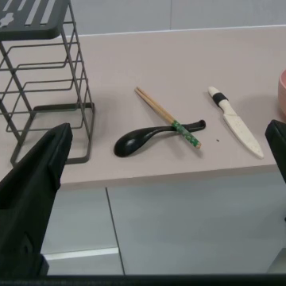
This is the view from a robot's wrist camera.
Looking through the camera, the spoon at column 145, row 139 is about 0.414 meters away.
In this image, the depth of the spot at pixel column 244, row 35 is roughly 0.794 meters.
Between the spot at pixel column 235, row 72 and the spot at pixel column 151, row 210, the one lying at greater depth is the spot at pixel column 235, row 72.
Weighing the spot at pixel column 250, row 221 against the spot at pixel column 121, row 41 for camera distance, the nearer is the spot at pixel column 250, row 221.
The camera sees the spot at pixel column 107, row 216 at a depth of 0.460 meters.
